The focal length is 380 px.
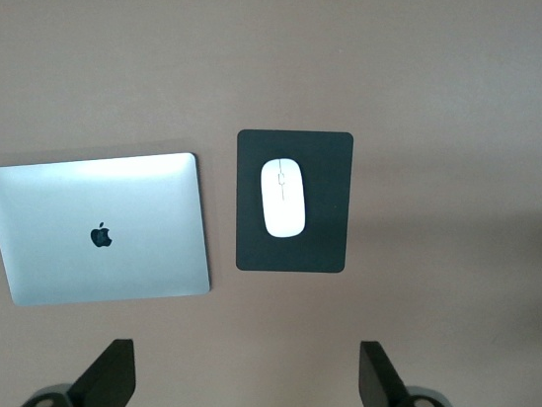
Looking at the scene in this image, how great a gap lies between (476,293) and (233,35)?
0.529 meters

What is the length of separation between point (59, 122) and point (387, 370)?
1.836ft

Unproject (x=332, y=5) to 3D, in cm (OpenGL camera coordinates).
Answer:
(8.2, 26.4, -51.7)

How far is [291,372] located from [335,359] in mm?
74

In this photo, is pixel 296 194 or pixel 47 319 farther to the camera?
pixel 47 319

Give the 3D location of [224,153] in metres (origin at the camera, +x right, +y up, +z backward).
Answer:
(-0.066, 0.071, -0.549)

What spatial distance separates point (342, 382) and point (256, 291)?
0.698 ft

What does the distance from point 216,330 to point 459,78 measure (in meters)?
0.515

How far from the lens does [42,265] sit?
568 millimetres

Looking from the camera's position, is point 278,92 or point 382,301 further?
point 382,301

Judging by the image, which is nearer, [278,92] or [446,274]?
[278,92]

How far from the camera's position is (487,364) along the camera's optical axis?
2.014 ft

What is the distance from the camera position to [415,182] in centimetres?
56.0

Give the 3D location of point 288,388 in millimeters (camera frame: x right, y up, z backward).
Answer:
(29, -305, -617)

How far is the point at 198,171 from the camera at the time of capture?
55.2 centimetres

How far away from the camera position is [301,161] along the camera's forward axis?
0.550 metres

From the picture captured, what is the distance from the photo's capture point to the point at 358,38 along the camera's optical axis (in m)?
0.525

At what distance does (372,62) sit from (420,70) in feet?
0.221

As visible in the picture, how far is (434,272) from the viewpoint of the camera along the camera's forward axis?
0.585 metres

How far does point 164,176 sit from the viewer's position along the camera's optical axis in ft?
1.783

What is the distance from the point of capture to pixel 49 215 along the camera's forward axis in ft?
1.816
